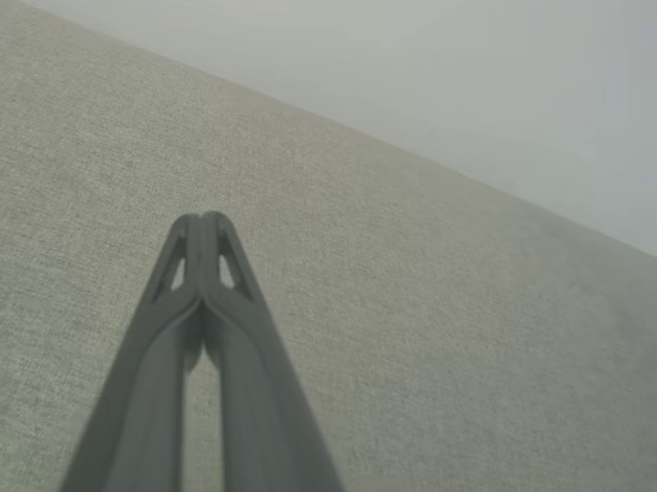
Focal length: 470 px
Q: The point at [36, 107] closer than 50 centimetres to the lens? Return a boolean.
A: True
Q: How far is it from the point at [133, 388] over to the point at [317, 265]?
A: I get 22.4 centimetres.
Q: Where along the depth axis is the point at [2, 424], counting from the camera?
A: About 15.0 centimetres from the camera.
